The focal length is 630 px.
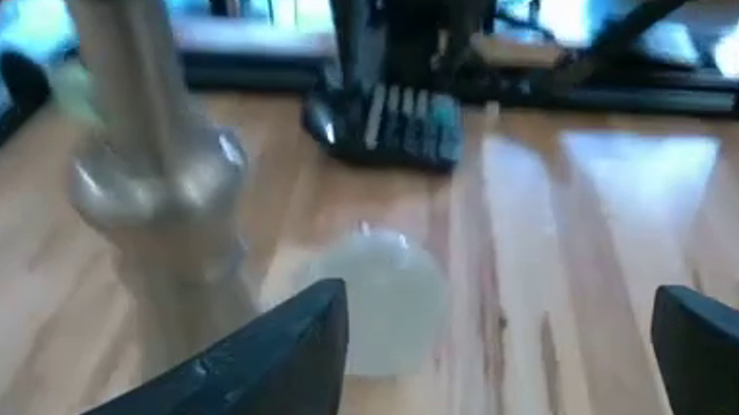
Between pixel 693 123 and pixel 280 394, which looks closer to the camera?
pixel 280 394

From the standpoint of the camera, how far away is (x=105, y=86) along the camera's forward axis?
0.126 m

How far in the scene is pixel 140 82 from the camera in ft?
0.412

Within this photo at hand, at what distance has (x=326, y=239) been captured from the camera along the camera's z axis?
0.515 meters

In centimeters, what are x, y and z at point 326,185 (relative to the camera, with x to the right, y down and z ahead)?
(-3.7, -2.0, 57.2)

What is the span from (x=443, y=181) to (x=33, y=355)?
0.345m

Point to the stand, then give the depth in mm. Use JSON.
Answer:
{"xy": [148, 179], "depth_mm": 137}

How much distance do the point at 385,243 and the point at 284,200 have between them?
103 mm

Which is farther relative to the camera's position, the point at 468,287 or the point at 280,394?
the point at 468,287

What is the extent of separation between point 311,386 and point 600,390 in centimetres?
35.7

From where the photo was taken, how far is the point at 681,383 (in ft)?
0.294

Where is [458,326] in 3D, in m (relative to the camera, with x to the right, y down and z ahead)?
(0.064, 0.085, 0.443)

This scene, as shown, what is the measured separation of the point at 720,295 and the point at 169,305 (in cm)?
44.3

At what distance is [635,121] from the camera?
0.671 m

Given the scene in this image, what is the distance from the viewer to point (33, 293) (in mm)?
473

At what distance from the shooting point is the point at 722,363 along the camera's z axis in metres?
0.077

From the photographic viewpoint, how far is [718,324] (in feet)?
0.263

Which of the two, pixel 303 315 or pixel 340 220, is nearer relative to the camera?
pixel 303 315
